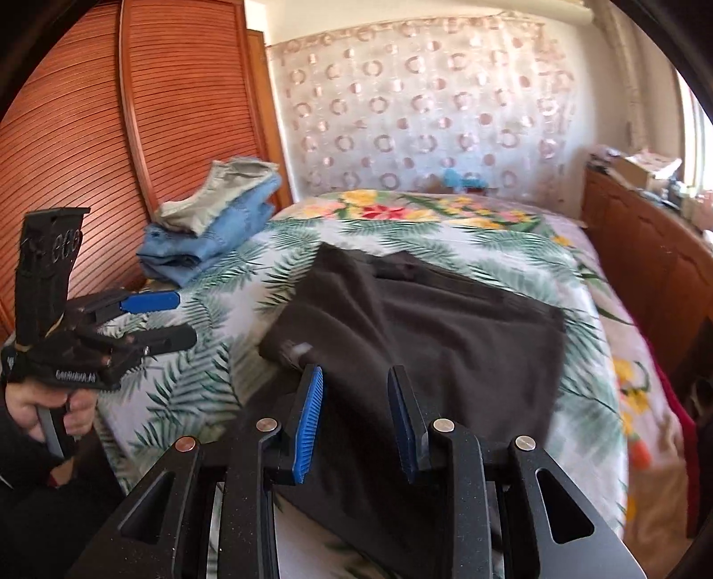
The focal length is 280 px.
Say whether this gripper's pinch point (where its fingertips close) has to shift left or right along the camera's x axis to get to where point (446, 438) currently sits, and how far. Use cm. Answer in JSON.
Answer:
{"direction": "right", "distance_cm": 2.4}

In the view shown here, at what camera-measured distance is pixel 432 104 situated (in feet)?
5.23

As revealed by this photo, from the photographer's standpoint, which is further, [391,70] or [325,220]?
[391,70]

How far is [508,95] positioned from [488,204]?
1.03 meters

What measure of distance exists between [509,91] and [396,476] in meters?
2.25

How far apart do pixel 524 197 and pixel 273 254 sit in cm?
204.8

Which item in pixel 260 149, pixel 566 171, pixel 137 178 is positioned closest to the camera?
pixel 137 178

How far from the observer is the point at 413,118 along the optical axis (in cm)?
170.9

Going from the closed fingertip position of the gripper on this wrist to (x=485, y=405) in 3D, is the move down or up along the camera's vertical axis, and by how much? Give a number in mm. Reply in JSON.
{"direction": "down", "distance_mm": 26}

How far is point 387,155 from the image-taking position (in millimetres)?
1947

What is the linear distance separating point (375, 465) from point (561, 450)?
120mm

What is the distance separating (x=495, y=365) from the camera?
18.5cm

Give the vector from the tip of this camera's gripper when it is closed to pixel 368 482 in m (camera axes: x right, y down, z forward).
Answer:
(0.007, 0.057, 0.002)

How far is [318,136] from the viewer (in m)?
2.02

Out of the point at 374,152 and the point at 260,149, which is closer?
the point at 260,149

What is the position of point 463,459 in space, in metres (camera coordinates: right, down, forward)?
(0.028, 0.038, 0.060)

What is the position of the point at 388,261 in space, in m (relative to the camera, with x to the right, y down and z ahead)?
(0.039, -0.051, 0.312)

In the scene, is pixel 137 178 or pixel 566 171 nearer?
pixel 137 178

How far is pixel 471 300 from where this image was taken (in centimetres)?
24.6

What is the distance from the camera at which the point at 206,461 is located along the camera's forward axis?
2.49 inches

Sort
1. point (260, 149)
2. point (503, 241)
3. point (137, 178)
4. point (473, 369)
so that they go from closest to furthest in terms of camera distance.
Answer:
point (473, 369) < point (503, 241) < point (137, 178) < point (260, 149)

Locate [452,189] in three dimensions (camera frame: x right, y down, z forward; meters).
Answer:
(0.714, -0.848, 1.829)

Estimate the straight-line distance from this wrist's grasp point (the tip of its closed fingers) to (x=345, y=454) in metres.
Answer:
0.05

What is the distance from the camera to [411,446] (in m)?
0.07

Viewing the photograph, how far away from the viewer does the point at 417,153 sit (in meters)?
1.87

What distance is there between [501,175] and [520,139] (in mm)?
335

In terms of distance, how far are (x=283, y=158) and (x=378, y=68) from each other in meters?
1.13
